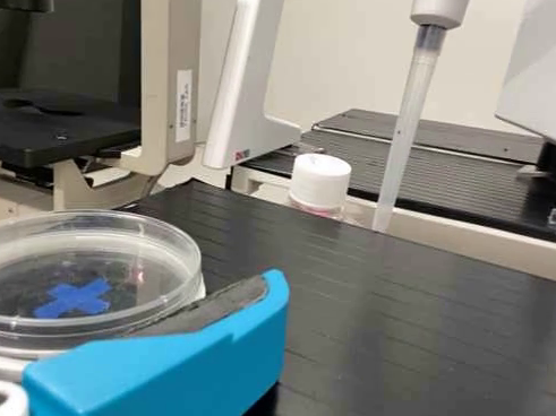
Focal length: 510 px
Q1. Distance of the point at (371, 361) from camera < 20 inches?
A1. Yes.

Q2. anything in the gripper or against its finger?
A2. Yes, a clear round dish with a blue cross on it is against the blue finger's dark pad and looks to be held.

Q3. What distance separates the point at (451, 409) from the camera? Measure in inches. Tell me briefly.
A3. Roughly 7.3 inches.

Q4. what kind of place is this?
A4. It looks like a lab bench with black work surfaces and lab equipment around it.

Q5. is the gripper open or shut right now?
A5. Partly open, not fully shut

Q6. Determine the distance from the point at (371, 361) to the black platform at (400, 334). Measure in inches. Tell me briefly.
A6. roughly 1.1 inches

Q7. Could you tell me how far apart the point at (336, 150) and the point at (241, 232) really are? Measure in inches. Tell me briefly.
A7. ~11.1 inches

